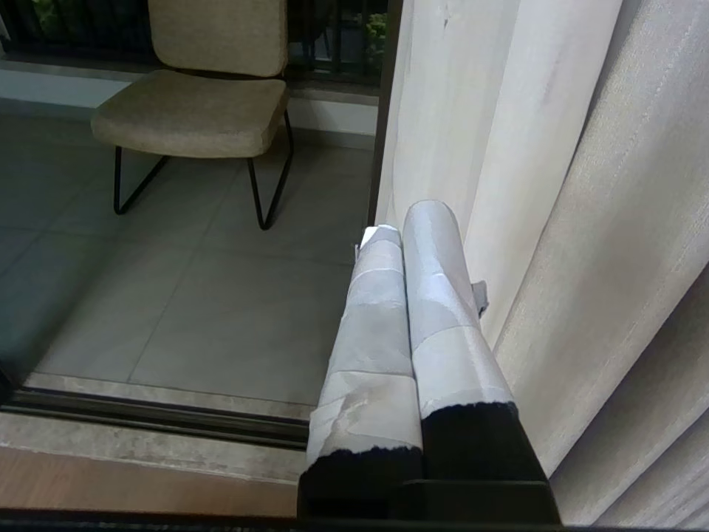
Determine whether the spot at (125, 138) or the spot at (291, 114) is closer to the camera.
the spot at (125, 138)

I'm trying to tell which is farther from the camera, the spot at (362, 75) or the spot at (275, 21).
the spot at (362, 75)

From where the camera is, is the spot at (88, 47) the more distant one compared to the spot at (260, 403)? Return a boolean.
true

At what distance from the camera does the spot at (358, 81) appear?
2.20 meters

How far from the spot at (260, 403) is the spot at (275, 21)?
1.44 meters

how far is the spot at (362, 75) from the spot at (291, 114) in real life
0.38 meters

